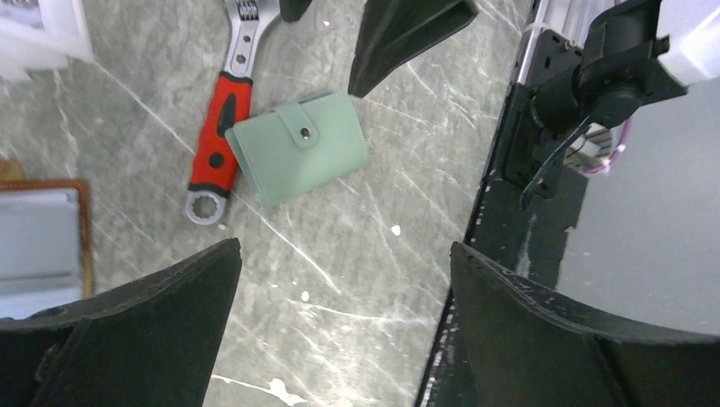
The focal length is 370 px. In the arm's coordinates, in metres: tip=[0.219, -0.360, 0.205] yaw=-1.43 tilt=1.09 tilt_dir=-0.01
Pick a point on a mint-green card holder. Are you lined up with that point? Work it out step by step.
Mint-green card holder: pixel (298, 146)
Going straight down, the gripper lands at: (293, 261)
Gap right in the image: about -0.005 m
Gap up in the image: about 0.094 m
Image right, in the arm's axes = (cos(yaw), sin(yaw)) = (cos(-1.43), sin(-1.43)) = (0.140, -0.990)
Image up, in the arm's axes = (-sin(yaw), cos(yaw)) = (0.990, 0.140)
Move = gap right * image right + gap up * image up = -0.005 * (0.140, -0.990) + 0.094 * (0.990, 0.140) = (0.092, 0.018) m
Goal = tip + move = (0.219, -0.360) + (0.092, 0.018) = (0.311, -0.342) m
Length of the move = sqrt(0.092^2 + 0.018^2) = 0.094 m
Lined up (within 0.02 m)? 0.094 >= 0.02, so no
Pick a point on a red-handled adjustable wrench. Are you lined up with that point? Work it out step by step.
Red-handled adjustable wrench: pixel (228, 114)
Going straight down, the gripper lands at: (293, 261)
Gap right in the image: about -0.063 m
Gap up in the image: about 0.122 m
Image right, in the arm's axes = (cos(yaw), sin(yaw)) = (cos(-1.43), sin(-1.43)) = (0.140, -0.990)
Image up, in the arm's axes = (-sin(yaw), cos(yaw)) = (0.990, 0.140)
Move = gap right * image right + gap up * image up = -0.063 * (0.140, -0.990) + 0.122 * (0.990, 0.140) = (0.112, 0.079) m
Goal = tip + move = (0.219, -0.360) + (0.112, 0.079) = (0.331, -0.281) m
Length of the move = sqrt(0.112^2 + 0.079^2) = 0.137 m
Lined up (within 0.02 m)? 0.137 >= 0.02, so no
